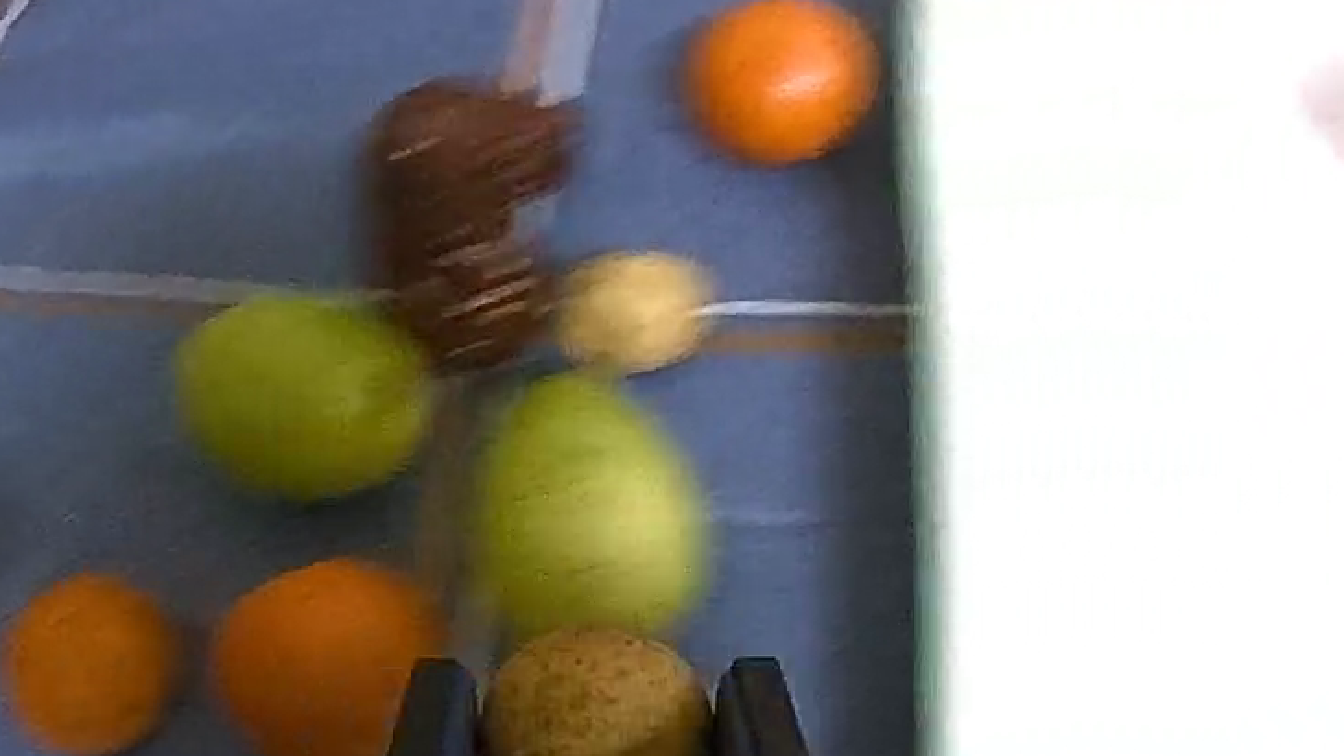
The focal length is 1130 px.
Width across the small yellow fruit seen at column 635, row 305, please.
=> 26 mm.
Tell me the distance from the viewpoint to the small round brown-yellow fruit seen at column 592, row 712.
=> 112 mm.
How much distance separates the camera from the small yellow fruit seen at column 635, row 305?
=> 206 mm.
